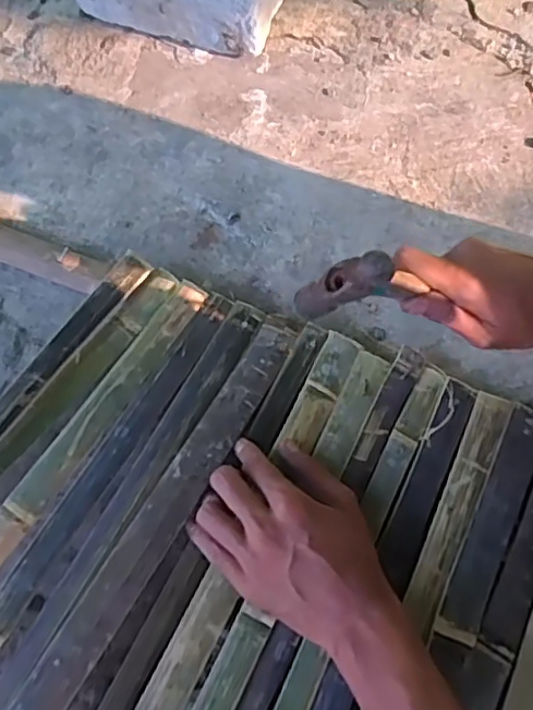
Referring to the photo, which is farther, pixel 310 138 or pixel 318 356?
pixel 310 138

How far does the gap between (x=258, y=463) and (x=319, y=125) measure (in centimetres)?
37.7

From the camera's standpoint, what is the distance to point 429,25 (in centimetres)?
69.7

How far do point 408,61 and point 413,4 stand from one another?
89 mm

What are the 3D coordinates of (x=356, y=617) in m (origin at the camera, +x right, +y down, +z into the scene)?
(0.061, 0.170, 0.449)

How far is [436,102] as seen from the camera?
0.66 m

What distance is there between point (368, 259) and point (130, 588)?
1.004 ft

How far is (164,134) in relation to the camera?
674 mm

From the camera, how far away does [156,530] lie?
1.662 ft

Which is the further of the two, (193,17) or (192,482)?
(193,17)

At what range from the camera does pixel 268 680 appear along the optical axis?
489 mm

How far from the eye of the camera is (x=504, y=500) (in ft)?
1.66

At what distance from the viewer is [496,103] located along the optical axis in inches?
25.81

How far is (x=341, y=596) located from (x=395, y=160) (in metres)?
0.42

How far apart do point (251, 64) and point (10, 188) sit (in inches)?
11.82

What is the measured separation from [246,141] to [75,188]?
19.0cm

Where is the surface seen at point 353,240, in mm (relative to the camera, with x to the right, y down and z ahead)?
(87, -116, 617)

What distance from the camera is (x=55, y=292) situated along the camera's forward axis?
63.0 cm

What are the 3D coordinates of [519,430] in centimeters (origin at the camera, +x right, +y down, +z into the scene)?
(21.0, 6.0, 53.1)

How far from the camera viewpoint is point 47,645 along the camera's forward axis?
0.49 m

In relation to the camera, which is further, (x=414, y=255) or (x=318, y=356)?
(x=318, y=356)

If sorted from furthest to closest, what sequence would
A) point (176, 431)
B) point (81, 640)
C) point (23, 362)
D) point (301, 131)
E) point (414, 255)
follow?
point (301, 131), point (23, 362), point (176, 431), point (81, 640), point (414, 255)

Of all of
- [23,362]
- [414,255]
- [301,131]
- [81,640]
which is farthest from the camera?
[301,131]
